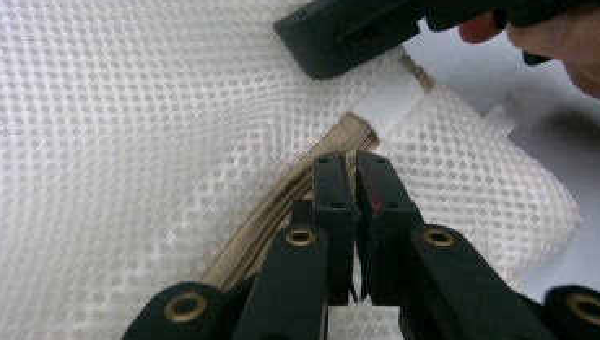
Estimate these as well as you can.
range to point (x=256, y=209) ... 11.0 cm
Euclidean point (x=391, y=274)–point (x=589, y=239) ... 12.0 cm
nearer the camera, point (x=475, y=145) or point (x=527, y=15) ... point (x=527, y=15)
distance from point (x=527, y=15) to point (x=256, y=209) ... 9.3 cm
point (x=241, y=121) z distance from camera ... 12.9 cm
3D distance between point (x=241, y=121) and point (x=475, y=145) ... 8.6 cm
